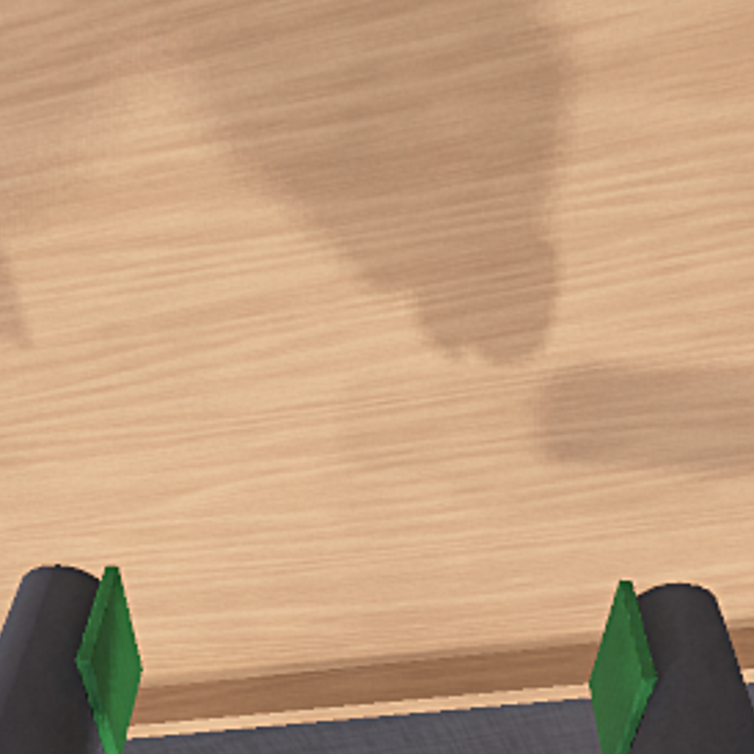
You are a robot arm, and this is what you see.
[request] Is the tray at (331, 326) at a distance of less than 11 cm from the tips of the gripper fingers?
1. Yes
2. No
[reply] 1
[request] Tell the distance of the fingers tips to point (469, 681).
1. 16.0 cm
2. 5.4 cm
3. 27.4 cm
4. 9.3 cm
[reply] 4
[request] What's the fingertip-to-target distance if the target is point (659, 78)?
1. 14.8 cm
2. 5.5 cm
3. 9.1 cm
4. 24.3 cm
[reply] 3
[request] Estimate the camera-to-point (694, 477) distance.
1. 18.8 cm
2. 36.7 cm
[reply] 1
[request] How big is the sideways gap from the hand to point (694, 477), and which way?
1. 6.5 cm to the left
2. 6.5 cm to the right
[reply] 2
